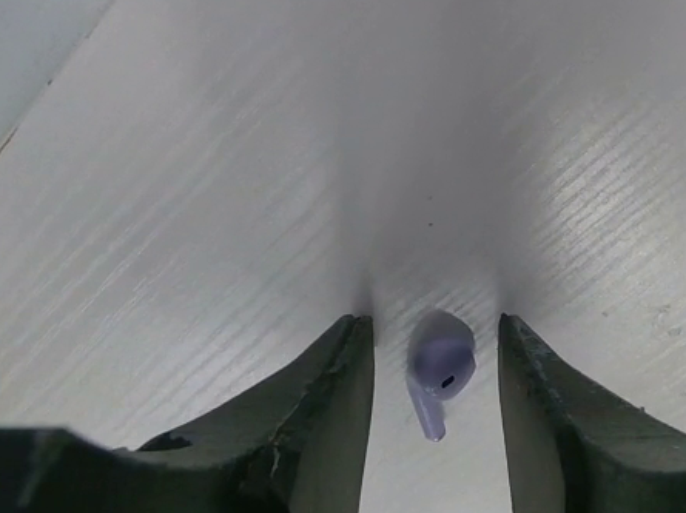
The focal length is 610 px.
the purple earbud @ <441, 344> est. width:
1.5 centimeters.
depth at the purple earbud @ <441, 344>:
15.0 centimeters.
